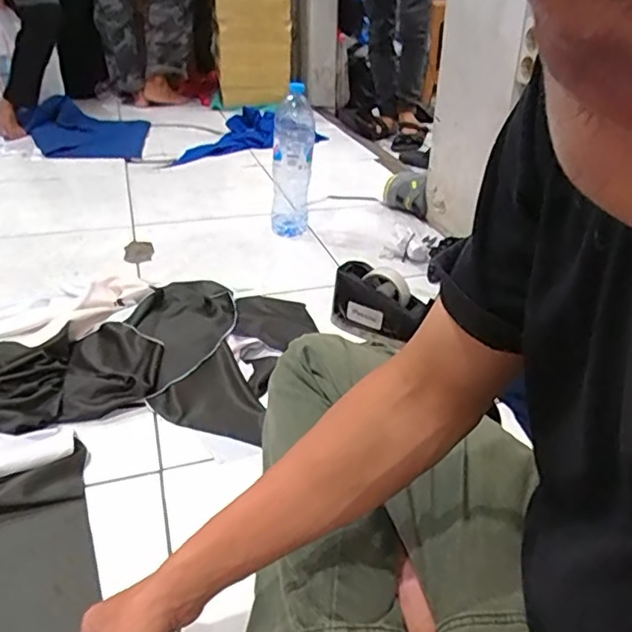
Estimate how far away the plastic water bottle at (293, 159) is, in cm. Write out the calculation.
Opposite edges: (297, 81), (288, 238)
Actual span ≈ 34.1 cm
Span in pixels = √((297 - 288)² + (238 - 81)²) = 157 px
Focal length ≈ 590 px
Depth = focal length × actual span / span in pixels = 590 × 34.1 / 157 = 128.1 cm
